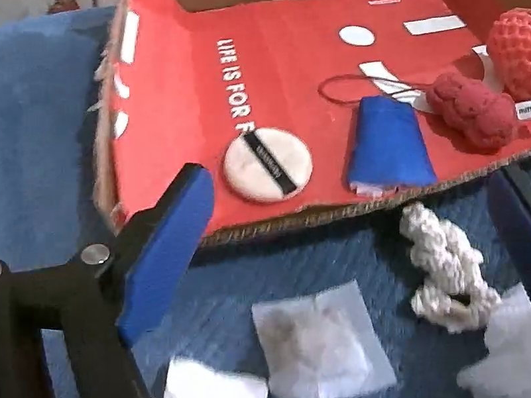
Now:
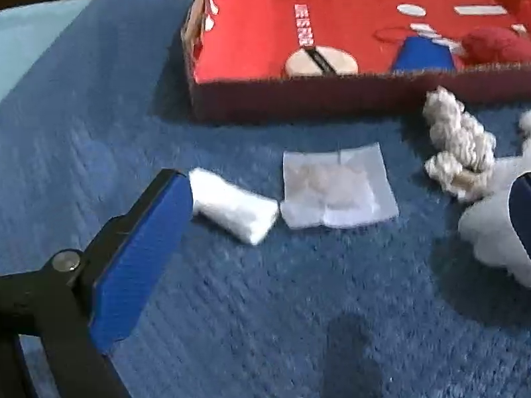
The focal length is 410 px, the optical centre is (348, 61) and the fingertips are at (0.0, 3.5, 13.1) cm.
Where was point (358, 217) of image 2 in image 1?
[353, 385]
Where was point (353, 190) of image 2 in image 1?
[342, 352]
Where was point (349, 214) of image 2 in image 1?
[343, 383]
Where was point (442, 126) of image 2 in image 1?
[426, 257]
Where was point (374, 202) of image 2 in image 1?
[365, 362]
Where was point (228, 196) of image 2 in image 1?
[215, 394]
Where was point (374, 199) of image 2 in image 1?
[364, 357]
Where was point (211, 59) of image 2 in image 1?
[131, 172]
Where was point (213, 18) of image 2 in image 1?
[125, 108]
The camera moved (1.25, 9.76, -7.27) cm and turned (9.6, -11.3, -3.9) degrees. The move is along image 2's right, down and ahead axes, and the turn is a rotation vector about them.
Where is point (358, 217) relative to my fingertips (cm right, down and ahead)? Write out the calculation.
Match in image 1: (353, 385)
Lens distortion: too large to triangulate
Estimated depth ≈ 18.9 cm
Right of the camera ≈ 0.5 cm
Down from the camera ≈ 7.6 cm
From the fingertips = (right, down, depth) - fingertips = (0.5, 7.6, 18.9) - (0.0, 3.5, 13.1) = (0.5, 4.1, 5.8) cm
Would closing now pinch that exact spot? no
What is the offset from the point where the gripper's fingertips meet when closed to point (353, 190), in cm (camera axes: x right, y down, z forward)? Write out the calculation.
Match in image 1: (342, 352)
Lens distortion: too large to triangulate
Estimated depth ≈ 20.6 cm
Right of the camera ≈ 0.3 cm
Down from the camera ≈ 6.7 cm
From the fingertips = (right, down, depth) - fingertips = (0.3, 6.7, 20.6) - (0.0, 3.5, 13.1) = (0.3, 3.2, 7.5) cm
Would closing now pinch that exact spot? no
